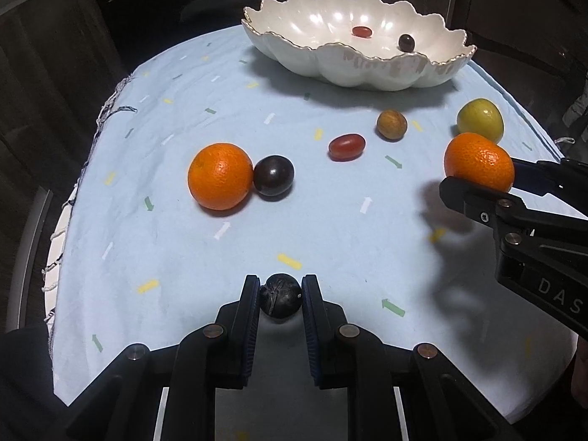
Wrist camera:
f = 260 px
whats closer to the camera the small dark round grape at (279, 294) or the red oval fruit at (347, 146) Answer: The small dark round grape, I think.
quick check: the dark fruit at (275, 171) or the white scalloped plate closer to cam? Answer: The dark fruit is closer to the camera.
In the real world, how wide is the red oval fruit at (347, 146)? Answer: Approximately 1.9 cm.
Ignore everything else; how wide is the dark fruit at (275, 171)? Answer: Maybe 2.6 cm.
